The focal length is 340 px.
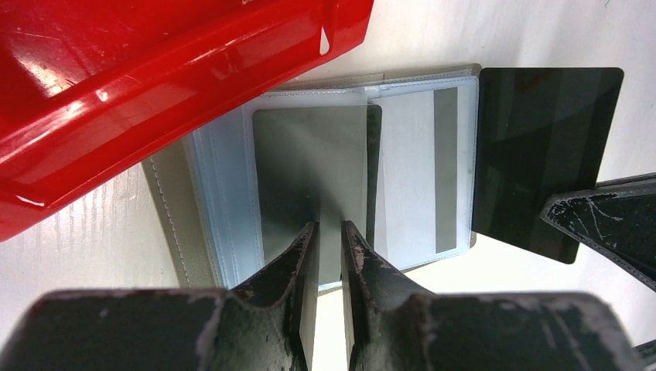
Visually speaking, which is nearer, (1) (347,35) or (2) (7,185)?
(2) (7,185)

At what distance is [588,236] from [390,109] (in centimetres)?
9.7

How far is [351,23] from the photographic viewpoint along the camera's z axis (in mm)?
101

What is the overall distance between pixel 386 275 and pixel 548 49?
182 millimetres

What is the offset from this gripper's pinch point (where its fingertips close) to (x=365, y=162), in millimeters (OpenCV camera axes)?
(16, -29, -4)

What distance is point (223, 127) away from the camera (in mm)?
120

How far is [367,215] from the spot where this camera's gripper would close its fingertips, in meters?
0.019

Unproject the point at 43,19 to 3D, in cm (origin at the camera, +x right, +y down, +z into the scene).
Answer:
(-8.4, -4.9, 9.7)

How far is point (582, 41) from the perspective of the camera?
7.87 inches

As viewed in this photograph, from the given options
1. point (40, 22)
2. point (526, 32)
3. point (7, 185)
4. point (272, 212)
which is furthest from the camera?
point (526, 32)

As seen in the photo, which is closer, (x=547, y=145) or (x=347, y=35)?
(x=347, y=35)

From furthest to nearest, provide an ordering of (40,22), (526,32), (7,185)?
(526,32)
(40,22)
(7,185)

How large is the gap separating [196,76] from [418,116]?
0.323ft

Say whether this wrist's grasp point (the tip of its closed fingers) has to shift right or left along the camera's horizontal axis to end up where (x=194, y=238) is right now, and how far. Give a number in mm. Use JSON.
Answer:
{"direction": "left", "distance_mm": 53}

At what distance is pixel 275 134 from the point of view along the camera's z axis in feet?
0.421

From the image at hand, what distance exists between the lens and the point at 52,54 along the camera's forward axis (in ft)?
0.325

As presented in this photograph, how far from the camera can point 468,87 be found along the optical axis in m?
0.156

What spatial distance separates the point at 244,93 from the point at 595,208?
14.0cm

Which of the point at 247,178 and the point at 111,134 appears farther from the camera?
the point at 247,178

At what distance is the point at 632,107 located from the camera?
240 millimetres

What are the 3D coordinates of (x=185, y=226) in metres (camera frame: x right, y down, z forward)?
(-0.058, 0.015, 0.130)

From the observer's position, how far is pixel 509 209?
0.537 feet

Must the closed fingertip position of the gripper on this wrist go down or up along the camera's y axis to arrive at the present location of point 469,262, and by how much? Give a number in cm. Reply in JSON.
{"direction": "down", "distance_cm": 2.9}

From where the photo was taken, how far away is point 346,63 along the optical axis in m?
0.142

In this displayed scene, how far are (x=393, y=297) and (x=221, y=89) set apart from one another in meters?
0.070

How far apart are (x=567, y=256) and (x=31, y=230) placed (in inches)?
8.33

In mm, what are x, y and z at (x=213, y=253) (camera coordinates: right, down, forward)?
(-47, 26, 132)
